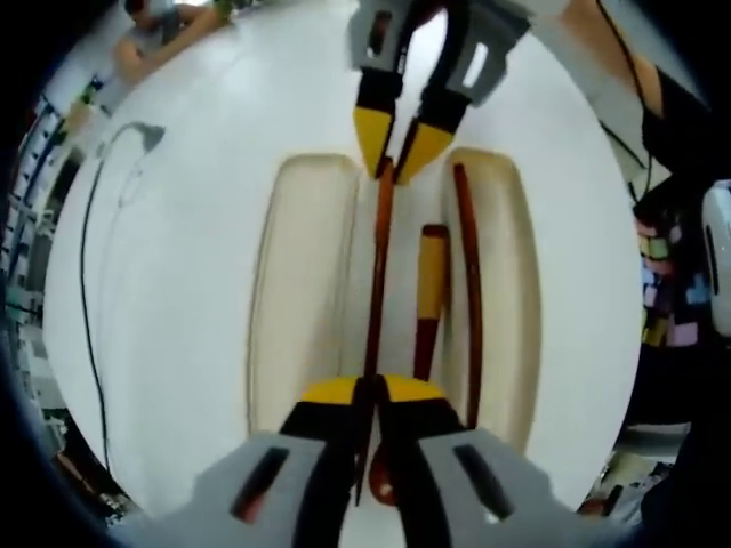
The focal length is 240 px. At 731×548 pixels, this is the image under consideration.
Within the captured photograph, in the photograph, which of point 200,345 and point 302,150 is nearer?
point 200,345

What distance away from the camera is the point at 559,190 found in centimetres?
14.8

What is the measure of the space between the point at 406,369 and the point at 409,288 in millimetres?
45

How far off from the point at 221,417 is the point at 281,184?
162 millimetres

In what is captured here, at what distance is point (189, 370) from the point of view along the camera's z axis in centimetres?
11.8

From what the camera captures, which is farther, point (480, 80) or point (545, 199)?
point (545, 199)

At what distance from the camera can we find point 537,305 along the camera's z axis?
5.00 inches

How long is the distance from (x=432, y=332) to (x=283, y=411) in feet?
0.316

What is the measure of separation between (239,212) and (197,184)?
0.064m

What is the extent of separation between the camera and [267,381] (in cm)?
11.9

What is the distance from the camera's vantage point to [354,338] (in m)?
0.125

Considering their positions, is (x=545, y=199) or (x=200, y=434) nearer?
(x=200, y=434)

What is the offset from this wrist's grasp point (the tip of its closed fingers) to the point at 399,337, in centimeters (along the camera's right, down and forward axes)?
(1.7, -1.6, 0.1)

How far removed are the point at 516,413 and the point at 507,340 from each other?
0.052 meters

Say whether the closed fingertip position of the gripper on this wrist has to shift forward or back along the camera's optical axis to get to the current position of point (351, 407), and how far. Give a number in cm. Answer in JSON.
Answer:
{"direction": "back", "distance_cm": 4.5}

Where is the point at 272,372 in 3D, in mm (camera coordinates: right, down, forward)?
(-57, 57, 120)

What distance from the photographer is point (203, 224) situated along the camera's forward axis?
0.461 feet

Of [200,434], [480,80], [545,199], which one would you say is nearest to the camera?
[480,80]

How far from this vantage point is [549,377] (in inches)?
4.61

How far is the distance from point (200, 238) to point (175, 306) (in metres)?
0.054

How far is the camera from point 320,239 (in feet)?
0.449

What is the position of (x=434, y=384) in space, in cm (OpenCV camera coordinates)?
(3.4, 6.1, 11.9)

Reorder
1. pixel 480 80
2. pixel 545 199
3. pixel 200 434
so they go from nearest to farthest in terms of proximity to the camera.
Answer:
pixel 480 80 → pixel 200 434 → pixel 545 199

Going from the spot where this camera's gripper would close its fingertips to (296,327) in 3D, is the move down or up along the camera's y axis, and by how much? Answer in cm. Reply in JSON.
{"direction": "up", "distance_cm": 2.0}

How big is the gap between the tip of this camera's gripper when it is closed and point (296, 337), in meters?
0.042

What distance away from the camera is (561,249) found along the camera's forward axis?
0.447 feet

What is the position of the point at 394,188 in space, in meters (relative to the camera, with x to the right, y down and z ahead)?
(0.014, -0.053, 0.143)
